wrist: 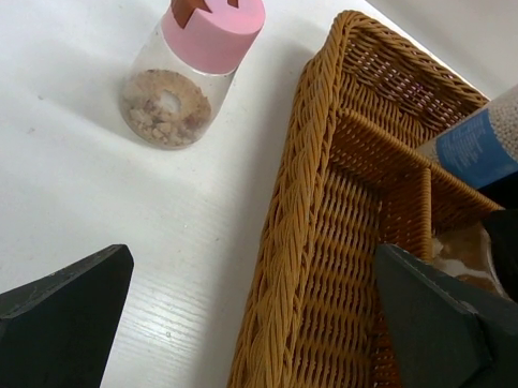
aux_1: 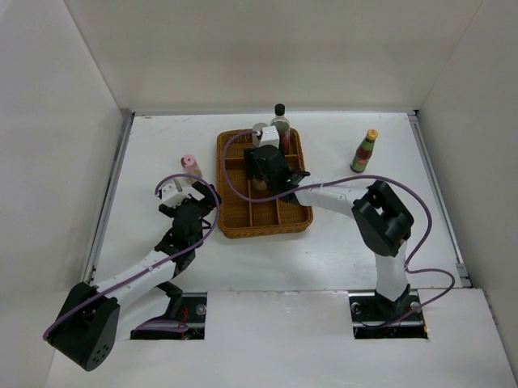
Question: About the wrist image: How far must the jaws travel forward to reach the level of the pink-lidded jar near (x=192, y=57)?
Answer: It's 4.7 inches.

